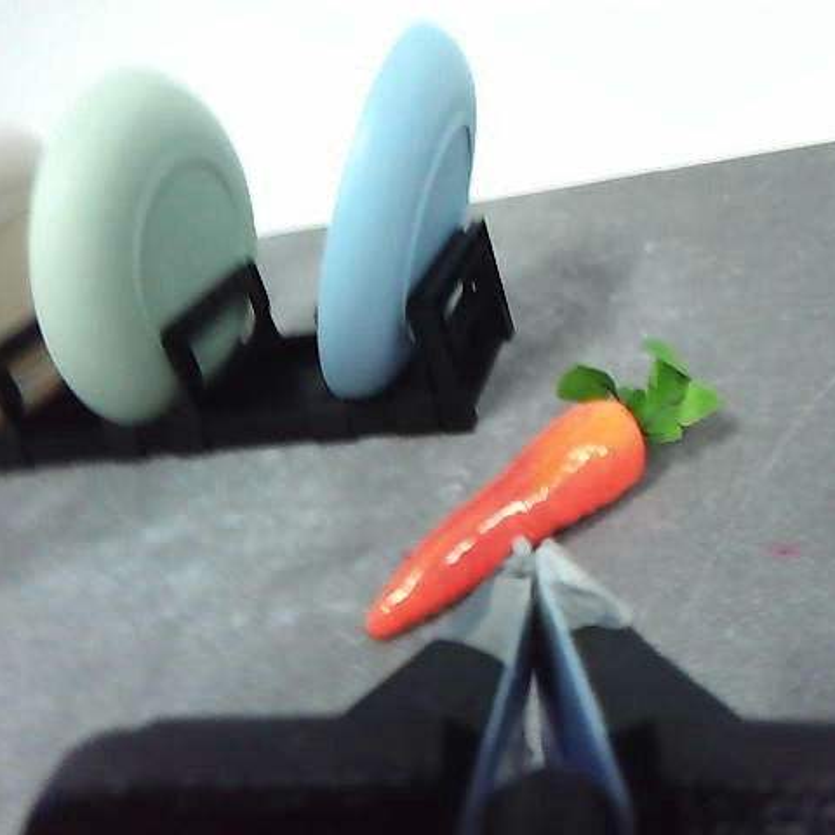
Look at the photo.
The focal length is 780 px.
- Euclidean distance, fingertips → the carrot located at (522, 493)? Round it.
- approx. 19 centimeters
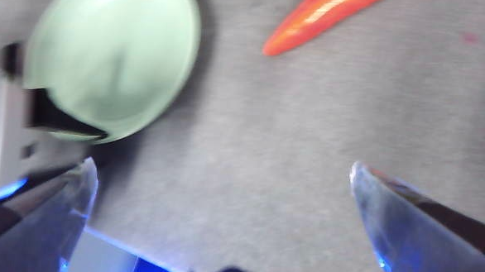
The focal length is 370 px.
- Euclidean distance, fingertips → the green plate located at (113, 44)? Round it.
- approx. 32 centimeters
